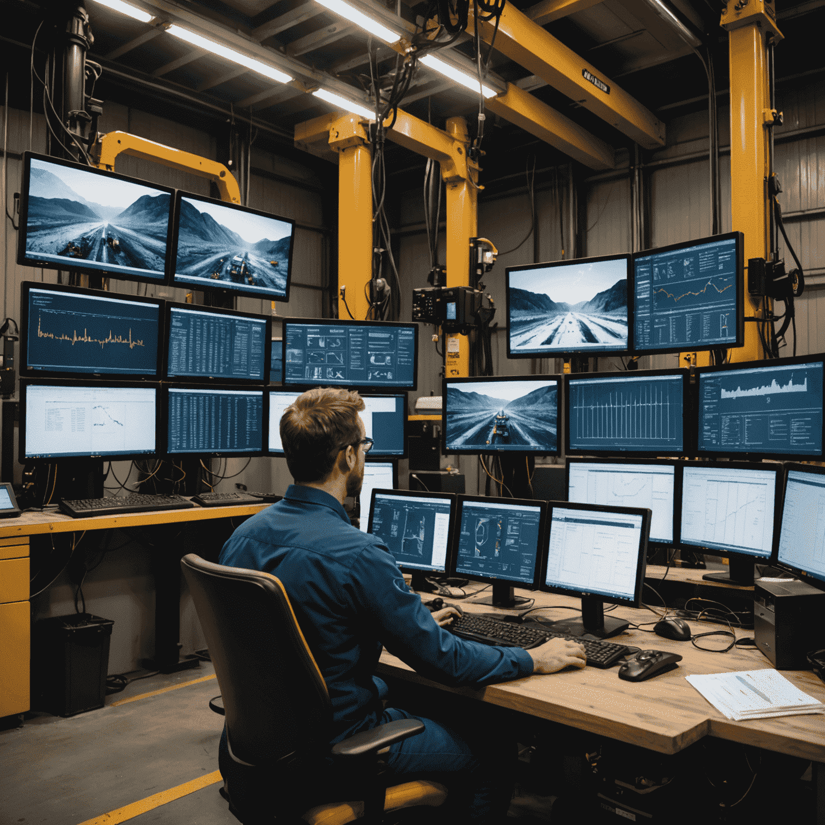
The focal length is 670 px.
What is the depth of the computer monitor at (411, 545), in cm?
224.4
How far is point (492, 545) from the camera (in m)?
2.08
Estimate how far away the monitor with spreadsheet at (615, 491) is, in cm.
217.4
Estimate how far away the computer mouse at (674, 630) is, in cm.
183.7
